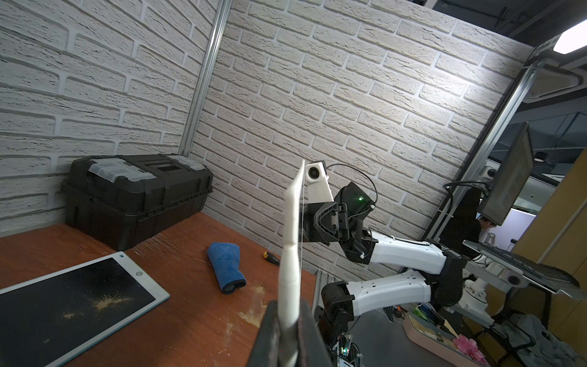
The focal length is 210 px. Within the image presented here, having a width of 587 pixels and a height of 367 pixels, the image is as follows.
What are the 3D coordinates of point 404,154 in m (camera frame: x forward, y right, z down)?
(0.689, 0.386, -0.107)

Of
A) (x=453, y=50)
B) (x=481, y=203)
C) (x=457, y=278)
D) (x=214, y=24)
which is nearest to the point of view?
(x=457, y=278)

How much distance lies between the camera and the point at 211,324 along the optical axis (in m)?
0.454

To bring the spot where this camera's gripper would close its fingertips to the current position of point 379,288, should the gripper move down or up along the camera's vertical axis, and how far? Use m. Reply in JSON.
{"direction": "down", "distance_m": 0.177}

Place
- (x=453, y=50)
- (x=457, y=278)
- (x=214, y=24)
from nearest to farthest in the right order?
(x=457, y=278) < (x=453, y=50) < (x=214, y=24)

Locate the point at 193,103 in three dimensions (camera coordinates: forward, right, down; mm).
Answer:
(804, -374, -314)

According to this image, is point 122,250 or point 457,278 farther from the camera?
point 122,250

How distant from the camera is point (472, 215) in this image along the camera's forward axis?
61.7cm

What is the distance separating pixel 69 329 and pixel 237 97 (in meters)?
0.723

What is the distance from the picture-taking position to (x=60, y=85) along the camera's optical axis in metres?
0.449

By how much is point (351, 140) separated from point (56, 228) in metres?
0.851

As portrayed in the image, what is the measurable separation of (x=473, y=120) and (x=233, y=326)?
86.7cm

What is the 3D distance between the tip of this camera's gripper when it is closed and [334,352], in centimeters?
52.8

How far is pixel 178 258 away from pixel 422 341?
2.628 feet

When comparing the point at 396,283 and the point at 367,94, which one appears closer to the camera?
the point at 396,283

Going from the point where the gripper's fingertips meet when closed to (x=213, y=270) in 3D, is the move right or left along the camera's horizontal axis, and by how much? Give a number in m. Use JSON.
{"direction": "left", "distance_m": 0.216}

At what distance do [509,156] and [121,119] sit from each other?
1.037 m

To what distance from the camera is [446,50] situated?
0.620 metres

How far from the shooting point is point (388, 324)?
70.7 cm

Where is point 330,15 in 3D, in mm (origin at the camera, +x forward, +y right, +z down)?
(674, 135, -533)

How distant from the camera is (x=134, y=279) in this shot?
47.0 centimetres

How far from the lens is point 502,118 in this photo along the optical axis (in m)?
0.601

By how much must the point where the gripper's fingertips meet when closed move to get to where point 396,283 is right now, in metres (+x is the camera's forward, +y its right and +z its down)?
(0.410, 0.264, 0.166)

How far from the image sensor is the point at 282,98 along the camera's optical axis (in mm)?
747

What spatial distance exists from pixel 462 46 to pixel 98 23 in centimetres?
95.6

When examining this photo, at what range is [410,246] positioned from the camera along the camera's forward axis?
47.7cm

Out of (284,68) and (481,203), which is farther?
(284,68)
